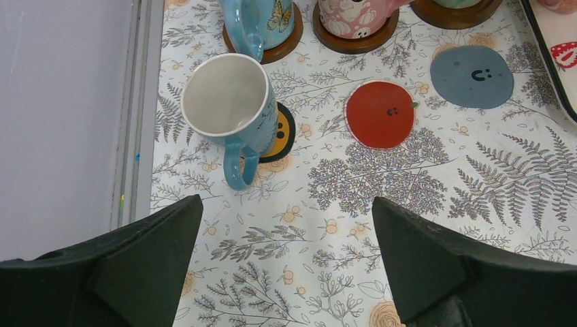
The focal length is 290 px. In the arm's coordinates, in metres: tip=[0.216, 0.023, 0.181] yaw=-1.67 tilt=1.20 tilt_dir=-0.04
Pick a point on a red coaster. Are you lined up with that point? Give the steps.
Red coaster: pixel (379, 110)
Spot straight below the gripper: (313, 235)
Gap right in the image ~ 0.080 m
Gap up in the image ~ 0.141 m
Image right, in the arm's axes = (cos(yaw), sin(yaw)) = (cos(-1.67), sin(-1.67)) = (-0.099, -0.995)
Image up, in the arm's axes = (-sin(yaw), cos(yaw)) = (0.995, -0.099)
Move = gap right * image right + gap up * image up = 0.080 * (-0.099, -0.995) + 0.141 * (0.995, -0.099) = (0.132, -0.094) m
Target = tip + move = (0.216, 0.023) + (0.132, -0.094) = (0.348, -0.071) m
Length of the move = sqrt(0.132**2 + (-0.094)**2) = 0.162 m
Lined up (within 0.02 m)? 0.162 >= 0.02, so no
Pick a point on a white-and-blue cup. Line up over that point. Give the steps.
White-and-blue cup: pixel (227, 97)
Spot straight below the gripper: (313, 235)
Gap right in the image ~ -0.082 m
Gap up in the image ~ 0.137 m
Image right, in the arm's axes = (cos(yaw), sin(yaw)) = (cos(-1.67), sin(-1.67)) = (-0.099, -0.995)
Image up, in the arm's axes = (-sin(yaw), cos(yaw)) = (0.995, -0.099)
Move = gap right * image right + gap up * image up = -0.082 * (-0.099, -0.995) + 0.137 * (0.995, -0.099) = (0.144, 0.068) m
Target = tip + move = (0.216, 0.023) + (0.144, 0.068) = (0.360, 0.091) m
Length of the move = sqrt(0.144**2 + 0.068**2) = 0.159 m
Lined up before the move (within 0.02 m)? 0.159 >= 0.02, so no
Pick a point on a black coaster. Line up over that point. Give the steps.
Black coaster: pixel (287, 126)
Spot straight below the gripper: (313, 235)
Gap right in the image ~ -0.029 m
Gap up in the image ~ 0.129 m
Image right, in the arm's axes = (cos(yaw), sin(yaw)) = (cos(-1.67), sin(-1.67)) = (-0.099, -0.995)
Image up, in the arm's axes = (-sin(yaw), cos(yaw)) = (0.995, -0.099)
Move = gap right * image right + gap up * image up = -0.029 * (-0.099, -0.995) + 0.129 * (0.995, -0.099) = (0.131, 0.016) m
Target = tip + move = (0.216, 0.023) + (0.131, 0.016) = (0.347, 0.039) m
Length of the move = sqrt(0.131**2 + 0.016**2) = 0.132 m
Lined up before the move (within 0.02 m)? 0.132 >= 0.02, so no
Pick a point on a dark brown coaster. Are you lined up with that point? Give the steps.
Dark brown coaster: pixel (275, 54)
Spot straight below the gripper: (313, 235)
Gap right in the image ~ -0.044 m
Gap up in the image ~ 0.229 m
Image right, in the arm's axes = (cos(yaw), sin(yaw)) = (cos(-1.67), sin(-1.67)) = (-0.099, -0.995)
Image up, in the arm's axes = (-sin(yaw), cos(yaw)) = (0.995, -0.099)
Move = gap right * image right + gap up * image up = -0.044 * (-0.099, -0.995) + 0.229 * (0.995, -0.099) = (0.232, 0.021) m
Target = tip + move = (0.216, 0.023) + (0.232, 0.021) = (0.448, 0.044) m
Length of the move = sqrt(0.232**2 + 0.021**2) = 0.233 m
Lined up (within 0.02 m)? 0.233 >= 0.02, so no
